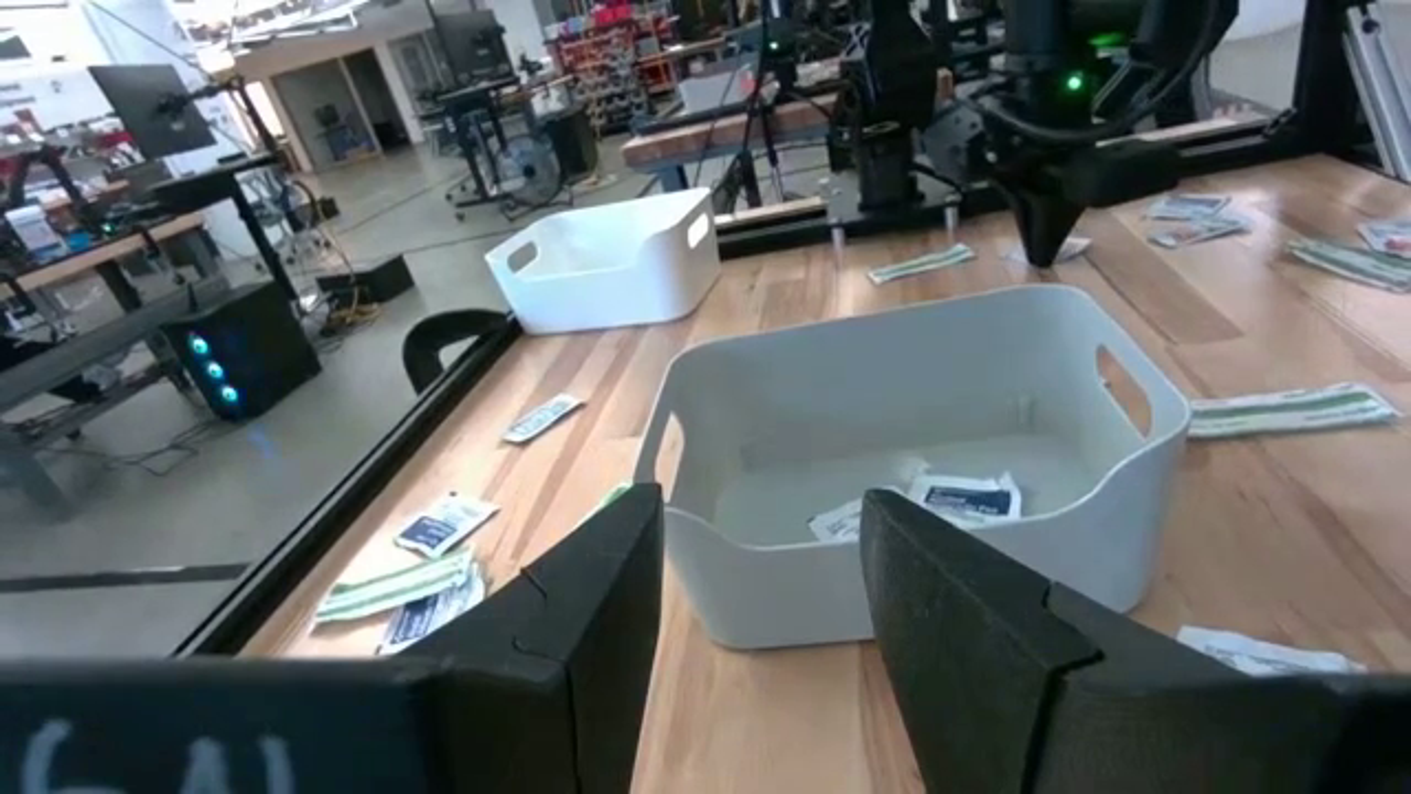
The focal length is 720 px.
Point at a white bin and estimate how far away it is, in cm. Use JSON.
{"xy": [633, 274], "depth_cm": 61.8}
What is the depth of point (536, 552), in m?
0.395
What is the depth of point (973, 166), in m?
0.468
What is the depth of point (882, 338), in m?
0.358
